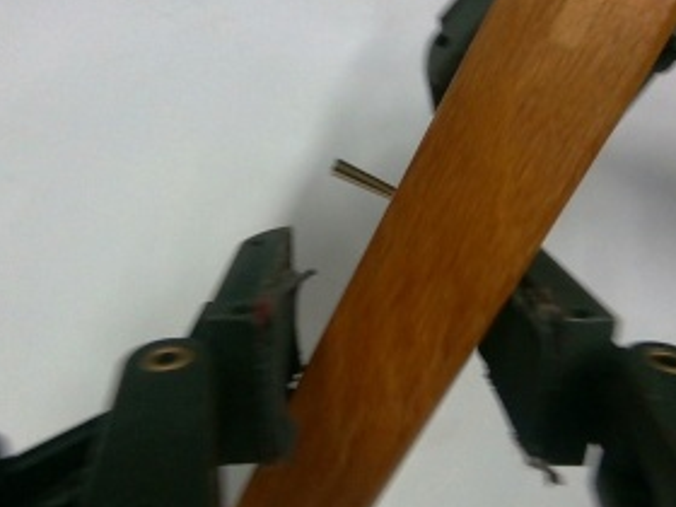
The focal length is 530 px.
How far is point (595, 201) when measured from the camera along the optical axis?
307 millimetres

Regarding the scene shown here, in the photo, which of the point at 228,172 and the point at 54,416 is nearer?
the point at 54,416

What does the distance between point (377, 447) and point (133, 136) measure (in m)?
0.275

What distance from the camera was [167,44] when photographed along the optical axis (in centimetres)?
36.0

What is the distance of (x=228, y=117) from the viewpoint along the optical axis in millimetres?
324

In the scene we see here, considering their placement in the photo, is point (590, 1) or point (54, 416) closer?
point (590, 1)

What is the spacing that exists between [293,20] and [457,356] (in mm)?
360

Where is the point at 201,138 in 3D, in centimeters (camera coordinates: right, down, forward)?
(-8.1, -6.8, 31.3)

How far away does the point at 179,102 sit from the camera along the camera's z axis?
0.328 metres

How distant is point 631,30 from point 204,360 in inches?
3.02

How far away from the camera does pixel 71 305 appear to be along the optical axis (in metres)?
0.247

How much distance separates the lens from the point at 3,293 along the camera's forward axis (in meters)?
0.247

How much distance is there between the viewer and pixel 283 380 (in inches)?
3.29

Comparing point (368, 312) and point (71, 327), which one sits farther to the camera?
point (71, 327)

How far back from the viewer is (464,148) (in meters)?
0.081

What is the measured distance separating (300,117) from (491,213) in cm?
26.5

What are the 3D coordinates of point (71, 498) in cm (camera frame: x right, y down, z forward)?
(-3.1, 2.9, 6.1)

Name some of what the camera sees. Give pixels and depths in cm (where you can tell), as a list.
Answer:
- slat (500, 148): 8.0 cm
- pin (365, 177)
